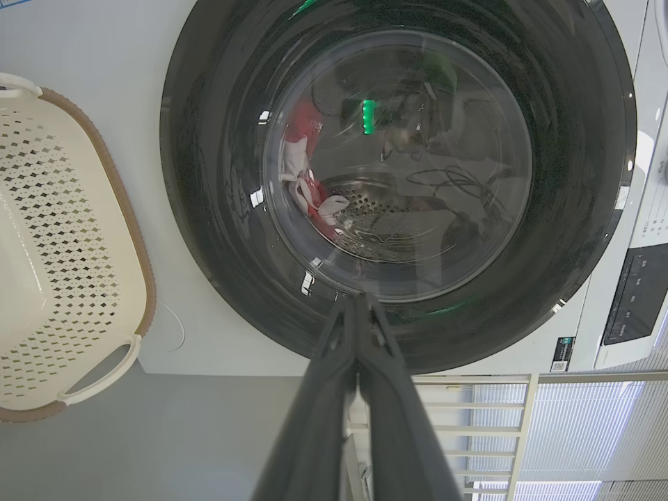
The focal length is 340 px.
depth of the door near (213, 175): 34 cm
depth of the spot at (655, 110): 28 cm
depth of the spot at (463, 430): 136 cm
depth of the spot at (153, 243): 44 cm
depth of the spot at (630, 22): 26 cm
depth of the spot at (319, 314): 40 cm
